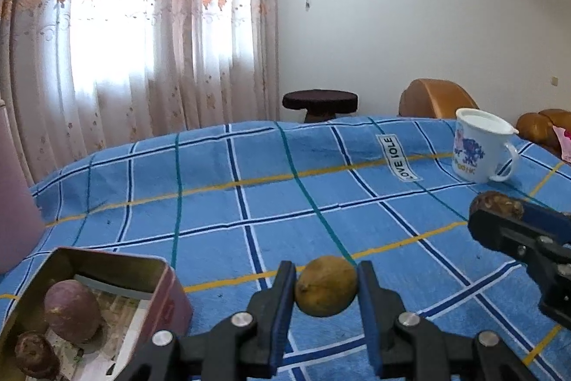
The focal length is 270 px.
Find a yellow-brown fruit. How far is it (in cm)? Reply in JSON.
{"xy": [326, 286], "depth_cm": 10.4}
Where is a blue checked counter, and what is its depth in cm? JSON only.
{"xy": [290, 183], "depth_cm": 34.0}
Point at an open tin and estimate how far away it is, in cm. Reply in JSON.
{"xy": [168, 288], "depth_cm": 14.7}
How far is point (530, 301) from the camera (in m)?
0.168
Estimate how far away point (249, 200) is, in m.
0.304
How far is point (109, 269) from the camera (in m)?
0.160
